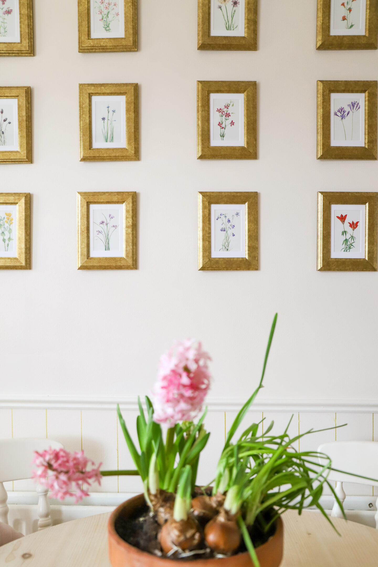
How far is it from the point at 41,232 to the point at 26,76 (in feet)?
2.18

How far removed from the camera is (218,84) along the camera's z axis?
1.68m

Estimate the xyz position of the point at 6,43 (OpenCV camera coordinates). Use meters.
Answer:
(-0.76, -1.00, 1.69)

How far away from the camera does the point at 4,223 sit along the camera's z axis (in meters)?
1.73

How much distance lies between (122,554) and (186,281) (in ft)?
3.83

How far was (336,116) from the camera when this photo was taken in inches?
66.7

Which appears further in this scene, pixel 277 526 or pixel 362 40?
pixel 362 40

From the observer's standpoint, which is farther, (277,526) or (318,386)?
(318,386)

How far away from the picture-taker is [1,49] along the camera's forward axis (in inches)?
66.7

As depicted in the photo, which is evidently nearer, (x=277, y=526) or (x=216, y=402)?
(x=277, y=526)

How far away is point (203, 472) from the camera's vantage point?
168 cm

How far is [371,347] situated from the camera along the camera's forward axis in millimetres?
1705

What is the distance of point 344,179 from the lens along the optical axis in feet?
5.57

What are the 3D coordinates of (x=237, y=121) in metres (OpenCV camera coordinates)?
(0.20, -0.68, 1.70)

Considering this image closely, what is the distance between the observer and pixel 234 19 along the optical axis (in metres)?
1.67

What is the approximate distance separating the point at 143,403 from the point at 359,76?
1638 mm

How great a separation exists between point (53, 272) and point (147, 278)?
1.32 ft

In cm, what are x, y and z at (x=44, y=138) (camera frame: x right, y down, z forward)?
(-61, -62, 172)

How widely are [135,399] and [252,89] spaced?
1.38m

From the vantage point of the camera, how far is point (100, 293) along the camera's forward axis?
1720 mm

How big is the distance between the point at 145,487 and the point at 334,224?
53.1 inches
